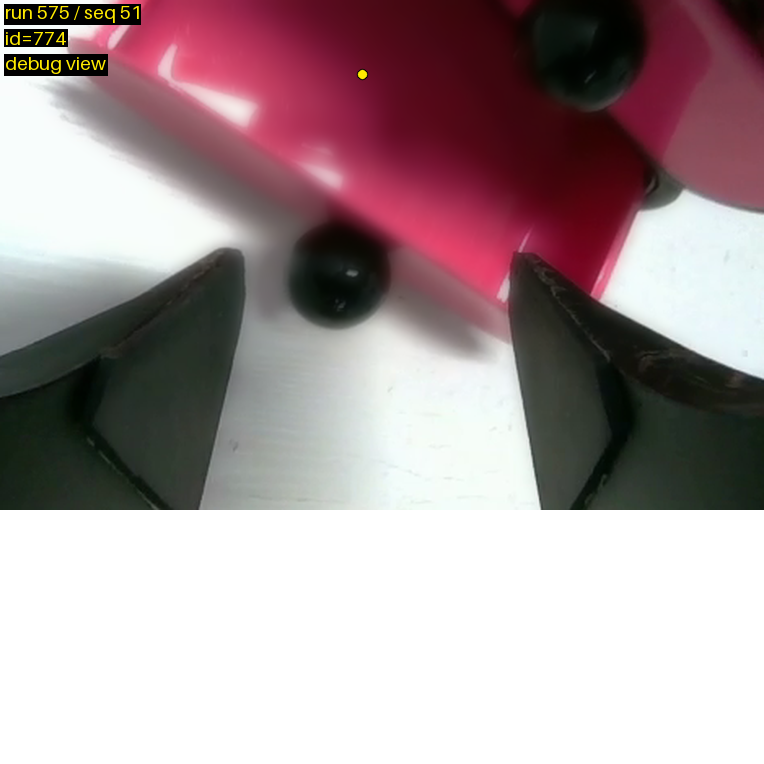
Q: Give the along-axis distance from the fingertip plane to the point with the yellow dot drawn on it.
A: 9 cm
